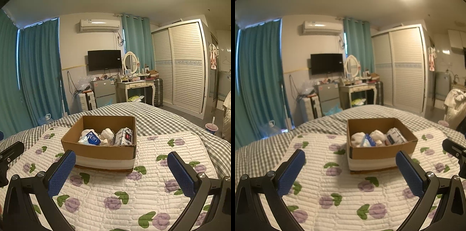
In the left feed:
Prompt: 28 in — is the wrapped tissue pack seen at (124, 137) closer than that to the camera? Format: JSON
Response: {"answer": true}

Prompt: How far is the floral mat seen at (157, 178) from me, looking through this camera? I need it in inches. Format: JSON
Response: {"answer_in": 10.1}

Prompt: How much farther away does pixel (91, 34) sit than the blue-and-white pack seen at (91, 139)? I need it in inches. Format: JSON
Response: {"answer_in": 58.0}

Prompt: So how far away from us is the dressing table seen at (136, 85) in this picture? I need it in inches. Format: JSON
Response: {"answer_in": 84.2}

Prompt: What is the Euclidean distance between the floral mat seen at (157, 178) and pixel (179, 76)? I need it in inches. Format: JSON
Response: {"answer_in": 94.0}

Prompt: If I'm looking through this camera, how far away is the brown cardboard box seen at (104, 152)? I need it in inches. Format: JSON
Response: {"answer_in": 10.8}

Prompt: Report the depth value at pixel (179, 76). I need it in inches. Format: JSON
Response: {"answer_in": 78.2}

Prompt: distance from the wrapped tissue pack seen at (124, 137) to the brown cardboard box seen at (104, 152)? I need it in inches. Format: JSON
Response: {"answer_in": 3.3}

